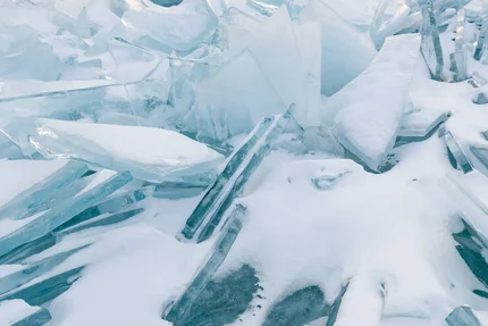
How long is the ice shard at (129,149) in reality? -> 0.9 meters.
